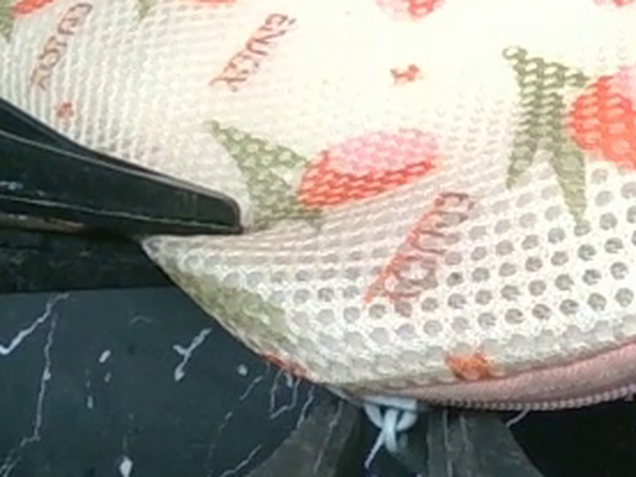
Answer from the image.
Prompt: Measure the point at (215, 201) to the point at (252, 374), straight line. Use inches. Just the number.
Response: 4.1

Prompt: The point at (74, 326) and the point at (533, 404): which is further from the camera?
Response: point at (74, 326)

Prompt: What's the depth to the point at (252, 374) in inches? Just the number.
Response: 10.0

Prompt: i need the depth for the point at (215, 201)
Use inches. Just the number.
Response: 6.2

